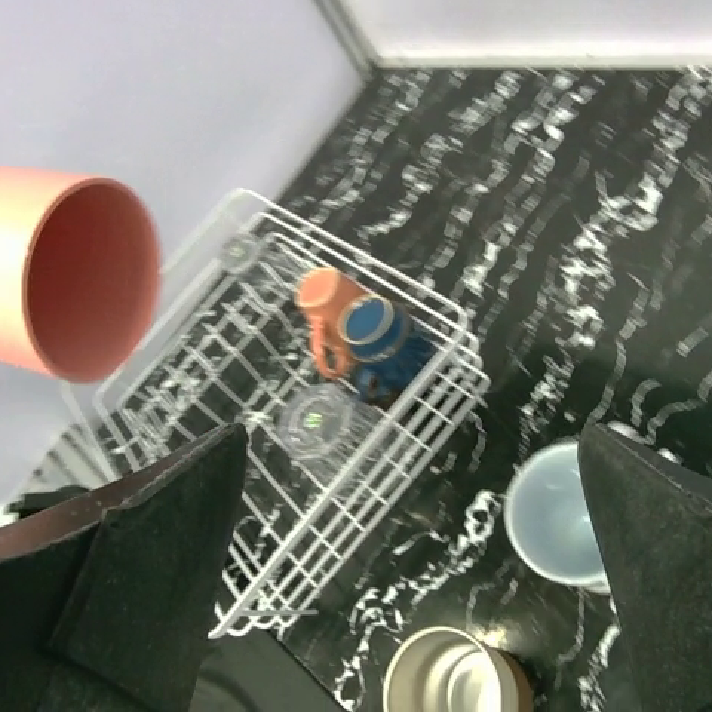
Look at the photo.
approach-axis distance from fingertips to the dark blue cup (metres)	0.245
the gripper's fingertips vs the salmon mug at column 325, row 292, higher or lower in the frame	lower
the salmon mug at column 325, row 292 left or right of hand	left
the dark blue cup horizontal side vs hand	left
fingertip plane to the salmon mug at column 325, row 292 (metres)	0.305
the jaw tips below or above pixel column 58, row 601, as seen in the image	above
